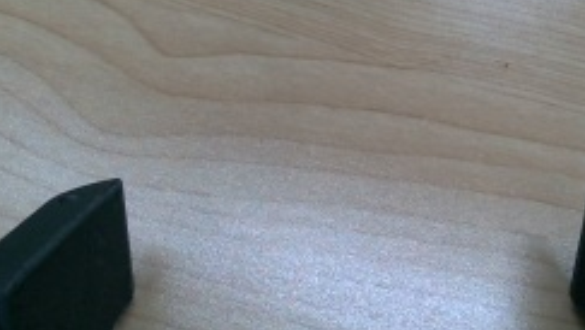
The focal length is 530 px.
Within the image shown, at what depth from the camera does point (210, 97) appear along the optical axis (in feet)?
0.403

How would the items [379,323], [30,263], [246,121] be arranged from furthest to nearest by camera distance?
[246,121]
[379,323]
[30,263]

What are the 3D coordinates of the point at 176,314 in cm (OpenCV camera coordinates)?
(-2.2, 2.8, 9.8)

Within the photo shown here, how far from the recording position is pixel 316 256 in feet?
0.339

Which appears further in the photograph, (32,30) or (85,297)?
(32,30)

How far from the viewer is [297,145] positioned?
0.380ft

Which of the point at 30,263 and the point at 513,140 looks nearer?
the point at 30,263

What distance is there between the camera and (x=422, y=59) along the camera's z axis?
127 mm

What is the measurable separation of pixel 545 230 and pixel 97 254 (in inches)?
3.35

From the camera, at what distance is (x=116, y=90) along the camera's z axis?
0.124 metres

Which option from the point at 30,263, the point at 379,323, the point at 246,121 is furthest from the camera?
the point at 246,121

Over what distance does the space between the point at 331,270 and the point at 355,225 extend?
0.036 ft

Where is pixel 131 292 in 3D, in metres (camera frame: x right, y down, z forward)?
(-0.031, 0.024, 0.099)

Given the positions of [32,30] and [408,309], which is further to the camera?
[32,30]

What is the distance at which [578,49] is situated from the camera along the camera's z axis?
0.420 feet

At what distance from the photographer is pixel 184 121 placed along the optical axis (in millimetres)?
119

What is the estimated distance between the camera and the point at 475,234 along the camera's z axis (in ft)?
0.345

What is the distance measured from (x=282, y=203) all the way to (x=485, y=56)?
6.3cm

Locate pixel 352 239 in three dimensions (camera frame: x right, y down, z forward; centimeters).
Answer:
(1.2, 1.5, 10.5)

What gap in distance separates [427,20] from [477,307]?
0.073m

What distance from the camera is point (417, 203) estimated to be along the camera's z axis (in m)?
0.109

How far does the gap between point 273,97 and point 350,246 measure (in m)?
0.040

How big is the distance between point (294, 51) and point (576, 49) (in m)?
0.070
